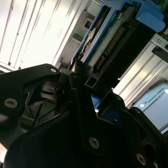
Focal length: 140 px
the surface at <76, 131> depth (mm): 70
the disk at <104, 40> distance to camera (mm): 116
the surface at <135, 94> distance from lens (mm): 582
the surface at <7, 46> z distance from camera (mm): 477
